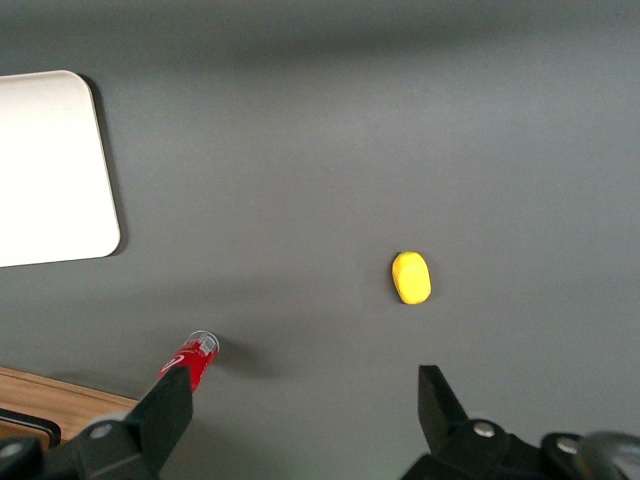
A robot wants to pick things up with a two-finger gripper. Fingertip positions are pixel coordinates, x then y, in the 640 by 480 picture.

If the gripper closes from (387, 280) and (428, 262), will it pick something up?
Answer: Yes

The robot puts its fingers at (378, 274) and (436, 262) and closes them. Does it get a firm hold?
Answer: Yes

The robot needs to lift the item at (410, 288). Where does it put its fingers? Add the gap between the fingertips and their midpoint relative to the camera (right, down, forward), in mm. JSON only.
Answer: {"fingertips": [[386, 280], [431, 269]], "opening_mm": 70, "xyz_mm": [127, 53, 586]}

